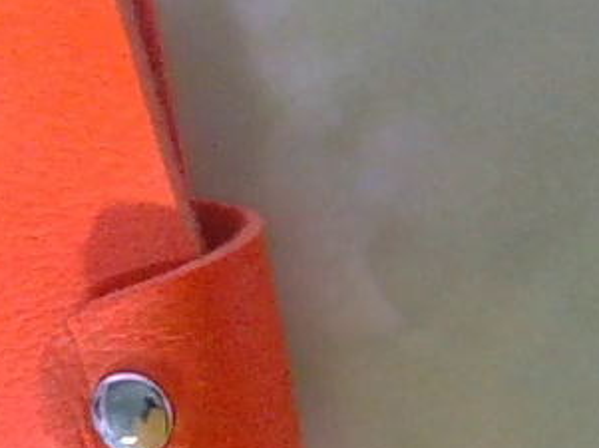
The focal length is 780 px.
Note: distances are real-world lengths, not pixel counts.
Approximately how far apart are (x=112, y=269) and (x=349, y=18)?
3.7cm

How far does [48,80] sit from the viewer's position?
0.082 meters

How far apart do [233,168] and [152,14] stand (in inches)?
0.78

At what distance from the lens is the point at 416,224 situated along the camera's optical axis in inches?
3.47

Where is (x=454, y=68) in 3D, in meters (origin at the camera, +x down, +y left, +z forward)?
(-0.016, -0.016, 0.084)

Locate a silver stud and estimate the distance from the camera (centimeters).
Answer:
(132,413), 7.8 centimeters

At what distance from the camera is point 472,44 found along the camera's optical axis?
0.274ft

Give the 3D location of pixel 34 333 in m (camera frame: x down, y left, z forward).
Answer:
(0.013, 0.031, 0.086)

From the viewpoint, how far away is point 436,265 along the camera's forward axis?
0.089 meters

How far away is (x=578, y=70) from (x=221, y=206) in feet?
0.128

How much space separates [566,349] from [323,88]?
3.9 cm

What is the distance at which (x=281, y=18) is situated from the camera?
0.087 metres

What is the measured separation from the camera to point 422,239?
88mm

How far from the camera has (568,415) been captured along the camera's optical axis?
0.290ft

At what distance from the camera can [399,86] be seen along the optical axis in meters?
0.086
